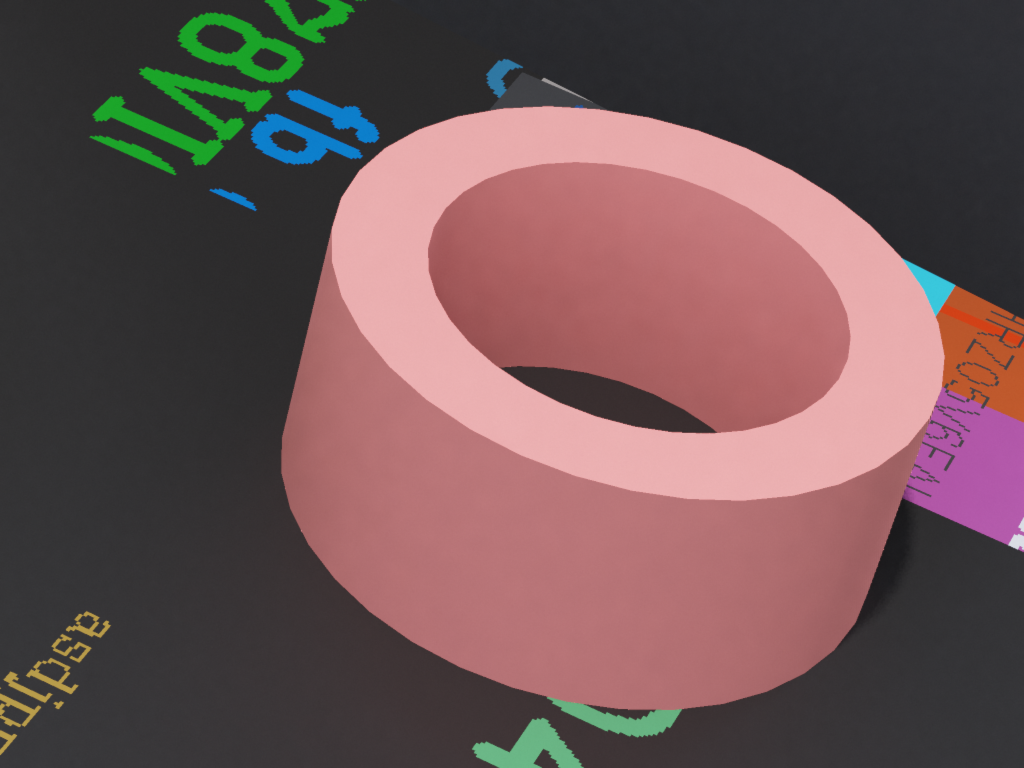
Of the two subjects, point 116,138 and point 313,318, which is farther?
point 116,138

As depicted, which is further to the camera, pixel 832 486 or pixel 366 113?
pixel 366 113

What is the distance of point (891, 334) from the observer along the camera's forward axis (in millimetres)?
728

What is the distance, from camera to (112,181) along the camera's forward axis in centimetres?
79.5

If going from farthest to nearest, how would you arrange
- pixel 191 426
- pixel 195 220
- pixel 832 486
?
pixel 195 220
pixel 191 426
pixel 832 486

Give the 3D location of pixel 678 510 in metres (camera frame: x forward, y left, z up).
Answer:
(0.681, -0.027, -0.021)

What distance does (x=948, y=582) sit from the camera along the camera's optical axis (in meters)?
0.76

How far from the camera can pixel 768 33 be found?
824 mm

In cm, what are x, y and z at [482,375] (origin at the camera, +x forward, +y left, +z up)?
(69.3, 0.5, 0.1)

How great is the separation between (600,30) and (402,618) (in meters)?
0.18

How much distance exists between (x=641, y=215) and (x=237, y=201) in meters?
0.09

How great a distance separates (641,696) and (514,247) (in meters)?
0.10

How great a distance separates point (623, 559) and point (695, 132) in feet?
0.36

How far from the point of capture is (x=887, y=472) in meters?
0.70

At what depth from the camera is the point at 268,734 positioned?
68.4cm

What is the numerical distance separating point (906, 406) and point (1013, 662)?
5.9 cm

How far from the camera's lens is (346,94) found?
836 millimetres

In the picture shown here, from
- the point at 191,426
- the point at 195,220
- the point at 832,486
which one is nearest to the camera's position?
the point at 832,486

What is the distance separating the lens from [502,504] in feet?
2.25

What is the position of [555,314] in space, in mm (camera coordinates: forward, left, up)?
(771, -8, 13)

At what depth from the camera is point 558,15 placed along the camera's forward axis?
0.85 m

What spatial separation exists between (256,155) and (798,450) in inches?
6.39
